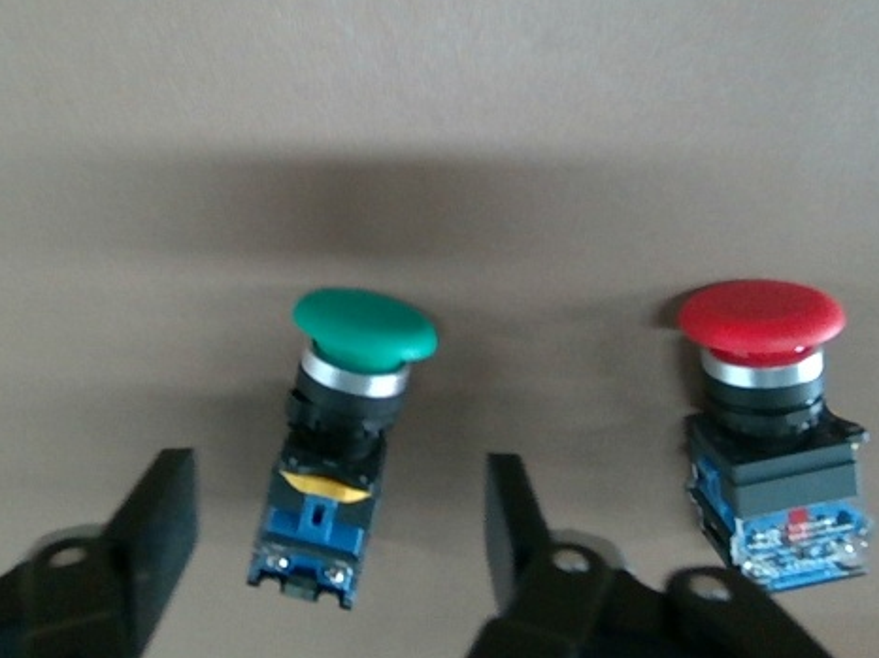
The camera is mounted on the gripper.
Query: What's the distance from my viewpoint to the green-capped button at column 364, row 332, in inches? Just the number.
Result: 7.6
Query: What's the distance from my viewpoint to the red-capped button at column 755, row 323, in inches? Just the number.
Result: 7.3
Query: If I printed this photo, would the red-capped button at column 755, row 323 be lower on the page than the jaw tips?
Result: no
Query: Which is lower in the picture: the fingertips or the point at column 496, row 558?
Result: the point at column 496, row 558
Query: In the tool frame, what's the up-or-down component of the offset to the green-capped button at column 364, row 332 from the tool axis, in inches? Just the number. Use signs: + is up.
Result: 1.1
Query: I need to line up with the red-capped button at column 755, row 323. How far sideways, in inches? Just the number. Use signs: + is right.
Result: 4.1
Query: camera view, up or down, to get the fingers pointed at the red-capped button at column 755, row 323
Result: up
